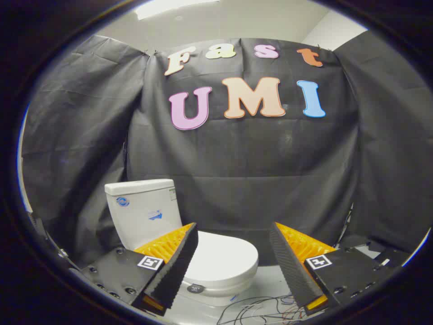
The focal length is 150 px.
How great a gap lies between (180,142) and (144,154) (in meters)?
0.288

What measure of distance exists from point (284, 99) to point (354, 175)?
0.695 metres

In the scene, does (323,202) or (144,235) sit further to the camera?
(323,202)

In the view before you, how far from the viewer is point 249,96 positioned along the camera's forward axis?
741 mm

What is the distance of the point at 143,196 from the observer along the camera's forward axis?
56.7 cm

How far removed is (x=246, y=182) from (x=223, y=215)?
271 mm

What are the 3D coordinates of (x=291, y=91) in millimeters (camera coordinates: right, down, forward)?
(422, -489, 696)

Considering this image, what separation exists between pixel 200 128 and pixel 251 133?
0.967ft

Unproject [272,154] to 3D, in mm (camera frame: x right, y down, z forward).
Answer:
(301, -51, 749)

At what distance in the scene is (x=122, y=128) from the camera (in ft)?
2.793

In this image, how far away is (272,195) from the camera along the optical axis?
761 millimetres

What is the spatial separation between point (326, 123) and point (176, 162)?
0.935 m

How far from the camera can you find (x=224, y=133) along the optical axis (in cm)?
80.3

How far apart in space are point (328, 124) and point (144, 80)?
4.455 feet

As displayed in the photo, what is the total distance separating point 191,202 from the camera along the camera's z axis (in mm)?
878

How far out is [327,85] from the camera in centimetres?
62.5

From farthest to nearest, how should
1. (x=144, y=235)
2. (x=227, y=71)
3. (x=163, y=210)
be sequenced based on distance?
(x=227, y=71)
(x=163, y=210)
(x=144, y=235)

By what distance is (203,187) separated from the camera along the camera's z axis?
0.856 metres

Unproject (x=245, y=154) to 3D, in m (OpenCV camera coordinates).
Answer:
(0.156, -0.047, 0.785)

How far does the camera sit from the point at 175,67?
85.6 centimetres

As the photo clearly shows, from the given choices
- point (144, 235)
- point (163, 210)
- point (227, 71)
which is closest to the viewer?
point (144, 235)

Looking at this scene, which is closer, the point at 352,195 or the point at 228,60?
the point at 352,195
